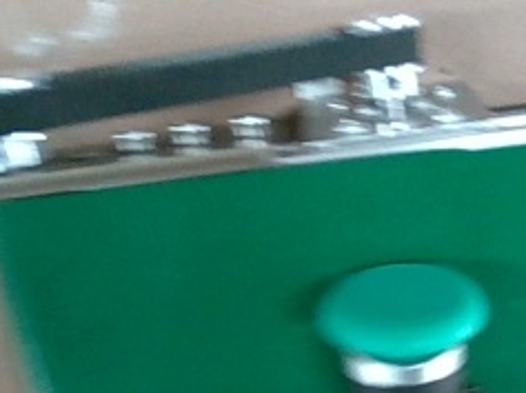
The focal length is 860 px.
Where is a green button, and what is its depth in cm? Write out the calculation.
Position in the image: (400, 314)
Opposite edges: (318, 314), (487, 314)
Apparent span = 487 − 318 = 169 px
Actual span ≈ 4.3 cm
Depth = focal length × actual span / apparent span = 860 × 4.3 / 169 = 21.9 cm
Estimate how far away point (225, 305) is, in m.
0.222
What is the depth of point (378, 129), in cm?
21.9
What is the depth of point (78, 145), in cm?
21.2
